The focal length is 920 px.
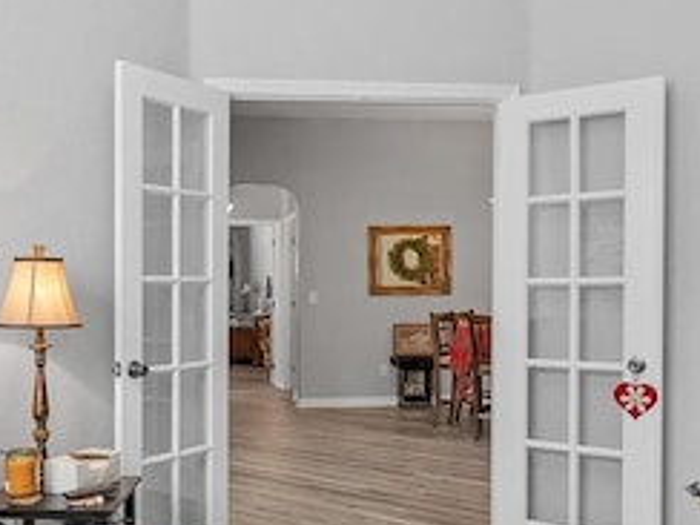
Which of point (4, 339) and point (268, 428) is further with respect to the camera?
point (268, 428)

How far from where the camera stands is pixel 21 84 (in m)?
3.06

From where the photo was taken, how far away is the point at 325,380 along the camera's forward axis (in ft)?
30.0

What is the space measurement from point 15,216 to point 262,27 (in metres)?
1.35

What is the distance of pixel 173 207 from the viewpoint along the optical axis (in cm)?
353

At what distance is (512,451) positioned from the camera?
3936 millimetres

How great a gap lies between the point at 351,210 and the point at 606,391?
562 centimetres

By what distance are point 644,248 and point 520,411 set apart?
2.75 ft

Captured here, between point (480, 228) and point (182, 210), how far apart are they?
6177 mm

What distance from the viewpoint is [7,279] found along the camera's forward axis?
301 centimetres

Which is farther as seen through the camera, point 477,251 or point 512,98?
point 477,251

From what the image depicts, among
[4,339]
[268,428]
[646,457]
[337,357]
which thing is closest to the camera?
[4,339]

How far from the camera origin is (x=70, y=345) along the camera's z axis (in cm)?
324

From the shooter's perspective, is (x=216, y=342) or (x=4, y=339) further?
(x=216, y=342)

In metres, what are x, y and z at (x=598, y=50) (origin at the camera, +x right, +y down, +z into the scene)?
(0.98, -0.85, 3.89)

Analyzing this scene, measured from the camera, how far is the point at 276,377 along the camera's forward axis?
35.9 feet

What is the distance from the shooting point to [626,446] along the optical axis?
12.0 feet

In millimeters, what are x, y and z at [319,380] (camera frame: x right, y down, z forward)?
(-324, 1180, 9130)

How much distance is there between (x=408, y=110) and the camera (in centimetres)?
851

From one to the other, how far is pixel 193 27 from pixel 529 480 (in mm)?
2345

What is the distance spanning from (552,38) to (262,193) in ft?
23.0

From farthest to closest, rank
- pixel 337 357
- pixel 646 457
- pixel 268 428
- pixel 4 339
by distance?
1. pixel 337 357
2. pixel 268 428
3. pixel 646 457
4. pixel 4 339

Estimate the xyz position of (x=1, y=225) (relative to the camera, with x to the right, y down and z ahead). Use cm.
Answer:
(-117, -12, 298)
